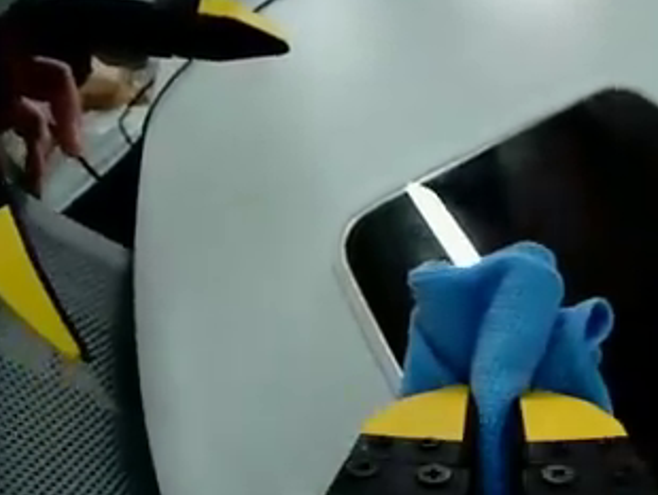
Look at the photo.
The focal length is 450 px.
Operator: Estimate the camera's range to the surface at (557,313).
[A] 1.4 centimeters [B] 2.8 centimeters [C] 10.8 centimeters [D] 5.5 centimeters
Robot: [C]
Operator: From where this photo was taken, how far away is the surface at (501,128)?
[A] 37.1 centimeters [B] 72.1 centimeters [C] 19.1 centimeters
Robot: [C]
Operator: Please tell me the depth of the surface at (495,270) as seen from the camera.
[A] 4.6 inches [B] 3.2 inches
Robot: [A]
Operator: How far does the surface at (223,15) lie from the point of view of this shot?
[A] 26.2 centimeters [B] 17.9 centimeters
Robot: [B]
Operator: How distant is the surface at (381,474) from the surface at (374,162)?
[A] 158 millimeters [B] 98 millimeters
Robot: [A]
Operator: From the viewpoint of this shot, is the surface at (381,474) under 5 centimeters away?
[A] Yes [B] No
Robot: [B]
